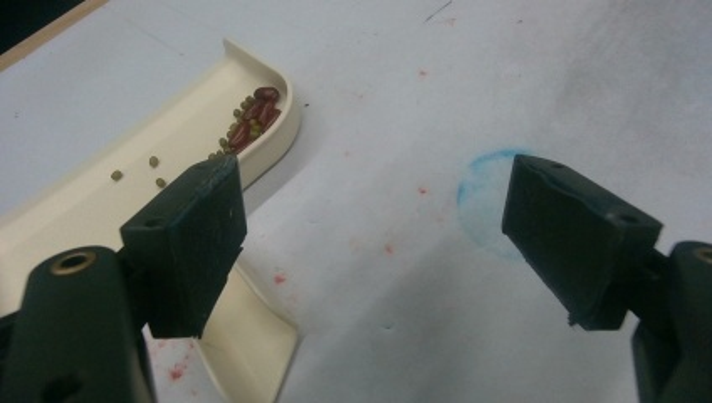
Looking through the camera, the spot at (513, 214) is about 0.101 meters away.
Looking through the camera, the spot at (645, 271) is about 0.070 meters away.
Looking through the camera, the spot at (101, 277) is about 0.065 meters away.
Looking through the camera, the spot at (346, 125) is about 0.185 meters away.
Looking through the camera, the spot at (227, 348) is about 0.139 meters away.
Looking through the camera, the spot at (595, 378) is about 0.108 meters away.
